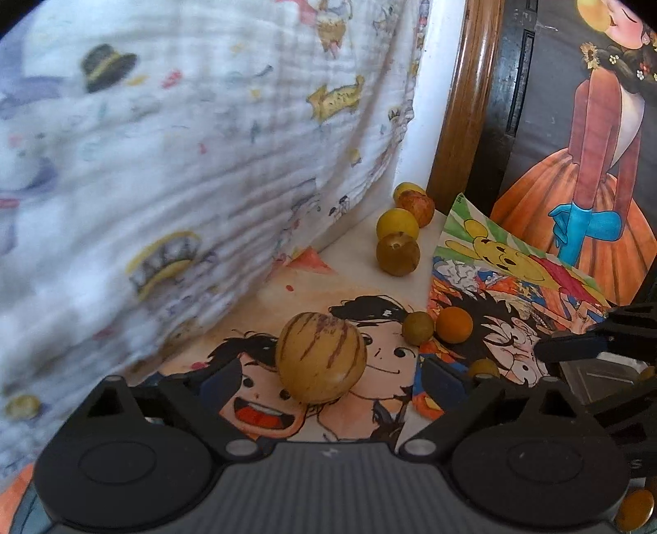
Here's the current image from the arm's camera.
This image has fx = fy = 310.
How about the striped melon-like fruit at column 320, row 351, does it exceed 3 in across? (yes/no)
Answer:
no
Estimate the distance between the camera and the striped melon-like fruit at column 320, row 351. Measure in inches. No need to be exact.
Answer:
6 in
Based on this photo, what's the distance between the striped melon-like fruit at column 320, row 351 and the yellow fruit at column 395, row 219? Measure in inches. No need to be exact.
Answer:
10 in
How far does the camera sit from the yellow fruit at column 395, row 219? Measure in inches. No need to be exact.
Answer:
14 in
